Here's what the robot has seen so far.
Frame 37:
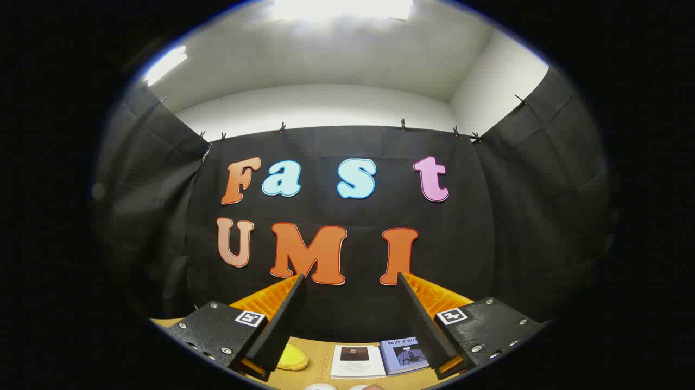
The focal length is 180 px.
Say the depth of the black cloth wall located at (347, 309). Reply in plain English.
About 0.642m from the camera.
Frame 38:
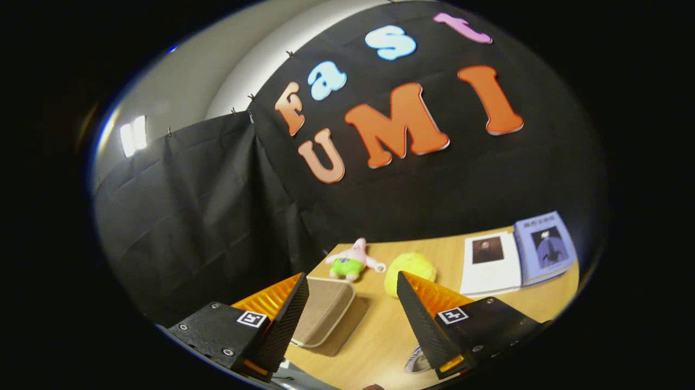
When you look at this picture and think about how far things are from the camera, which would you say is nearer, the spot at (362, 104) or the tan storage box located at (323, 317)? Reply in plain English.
The tan storage box located at (323, 317) is in front.
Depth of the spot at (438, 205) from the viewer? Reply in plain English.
Depth: 0.681m.
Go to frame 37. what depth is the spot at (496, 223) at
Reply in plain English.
I'd estimate 0.690m.
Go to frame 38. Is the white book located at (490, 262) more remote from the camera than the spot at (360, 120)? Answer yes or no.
no
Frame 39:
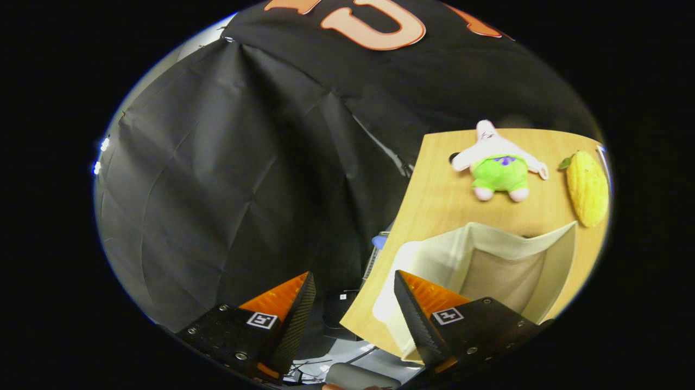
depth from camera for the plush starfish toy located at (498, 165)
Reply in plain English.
Somewhere near 0.263m.
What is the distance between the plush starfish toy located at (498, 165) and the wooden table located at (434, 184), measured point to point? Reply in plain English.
Close to 0.217m.
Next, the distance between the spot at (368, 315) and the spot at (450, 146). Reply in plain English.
Best guess: 0.626m.
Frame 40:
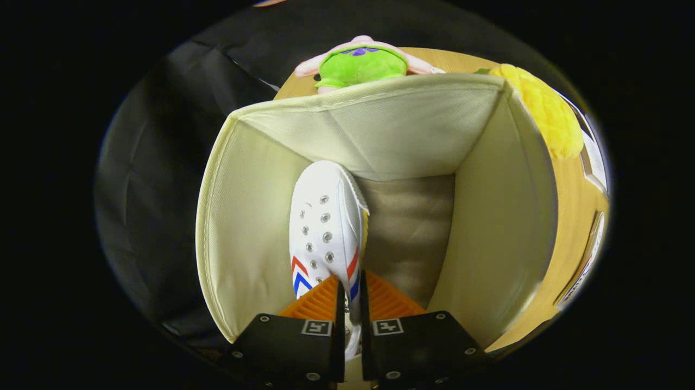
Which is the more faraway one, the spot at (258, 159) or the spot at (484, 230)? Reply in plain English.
Looks like the spot at (258, 159).
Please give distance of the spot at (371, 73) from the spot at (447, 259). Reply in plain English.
That's roughly 0.315m.
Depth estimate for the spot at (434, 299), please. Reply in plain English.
I'd say 0.192m.
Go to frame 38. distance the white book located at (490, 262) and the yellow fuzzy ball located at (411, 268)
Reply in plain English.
approx 0.245m
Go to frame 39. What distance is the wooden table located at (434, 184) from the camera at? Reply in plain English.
I'd say 0.470m.
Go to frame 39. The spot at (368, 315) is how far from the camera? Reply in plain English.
Close to 0.407m.
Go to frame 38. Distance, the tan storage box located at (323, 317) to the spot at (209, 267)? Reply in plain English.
Around 0.856m, point to point.
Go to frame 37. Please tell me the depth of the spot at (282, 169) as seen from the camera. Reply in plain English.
Estimated at 0.900m.
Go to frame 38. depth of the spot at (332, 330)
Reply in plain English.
Estimated at 0.335m.
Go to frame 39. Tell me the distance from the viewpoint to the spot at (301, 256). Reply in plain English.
0.713m, roughly.
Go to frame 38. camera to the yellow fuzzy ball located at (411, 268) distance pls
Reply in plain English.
Depth: 0.464m.
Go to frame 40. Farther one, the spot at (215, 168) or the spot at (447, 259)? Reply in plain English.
My answer is the spot at (447, 259).
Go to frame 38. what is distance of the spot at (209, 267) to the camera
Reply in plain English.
0.714m from the camera.
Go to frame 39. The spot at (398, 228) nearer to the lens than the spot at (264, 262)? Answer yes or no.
yes
